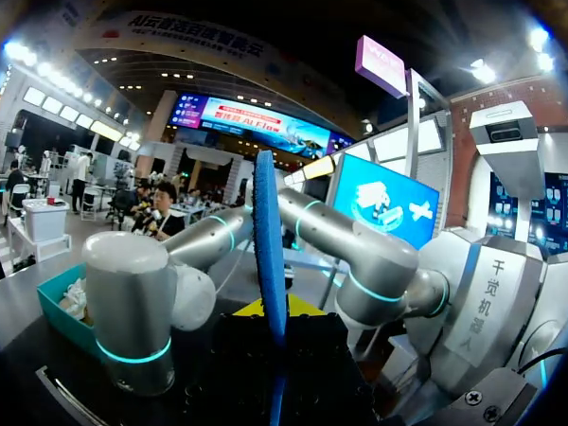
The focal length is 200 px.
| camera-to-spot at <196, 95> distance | 5.94 metres. |
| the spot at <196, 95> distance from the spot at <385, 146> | 6.54 metres. |
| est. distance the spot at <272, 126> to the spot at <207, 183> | 2.98 metres. |
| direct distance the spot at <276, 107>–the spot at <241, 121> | 1.29 metres. |
